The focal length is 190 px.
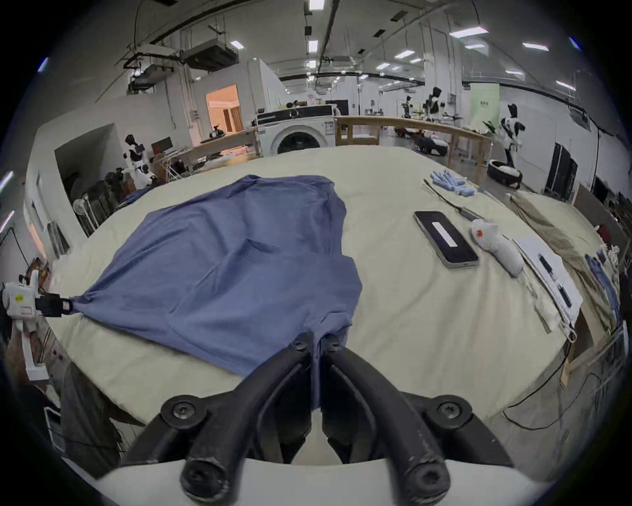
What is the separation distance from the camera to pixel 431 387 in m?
0.117

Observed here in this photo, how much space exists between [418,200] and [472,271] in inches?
8.81

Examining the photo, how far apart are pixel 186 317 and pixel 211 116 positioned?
7072 mm

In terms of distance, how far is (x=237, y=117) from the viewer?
467.8cm

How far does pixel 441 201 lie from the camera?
1.206 ft

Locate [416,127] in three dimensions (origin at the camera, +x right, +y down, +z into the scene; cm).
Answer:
(83.5, -104.4, 118.4)

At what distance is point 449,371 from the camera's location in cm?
12.3

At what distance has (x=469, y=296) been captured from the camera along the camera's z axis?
17.8cm

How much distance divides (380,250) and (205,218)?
0.364 m

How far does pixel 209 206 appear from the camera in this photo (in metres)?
0.408

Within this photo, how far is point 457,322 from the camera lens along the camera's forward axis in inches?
6.26

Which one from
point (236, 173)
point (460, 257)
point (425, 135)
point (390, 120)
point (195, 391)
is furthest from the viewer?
point (425, 135)

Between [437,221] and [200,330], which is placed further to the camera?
[437,221]

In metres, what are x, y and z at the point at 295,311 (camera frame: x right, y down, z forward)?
(-0.017, 0.050, 0.157)

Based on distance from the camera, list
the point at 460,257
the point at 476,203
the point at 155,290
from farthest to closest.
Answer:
the point at 476,203, the point at 460,257, the point at 155,290

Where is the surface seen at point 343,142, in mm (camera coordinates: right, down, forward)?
(222, -894, 1331)

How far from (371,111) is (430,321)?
791.3 centimetres

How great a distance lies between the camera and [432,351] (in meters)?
0.143

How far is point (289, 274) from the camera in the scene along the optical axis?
0.224m

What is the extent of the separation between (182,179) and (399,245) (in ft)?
4.169

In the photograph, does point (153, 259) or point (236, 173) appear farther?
point (236, 173)

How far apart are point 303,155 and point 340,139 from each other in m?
0.704

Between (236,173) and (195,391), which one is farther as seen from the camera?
(236,173)
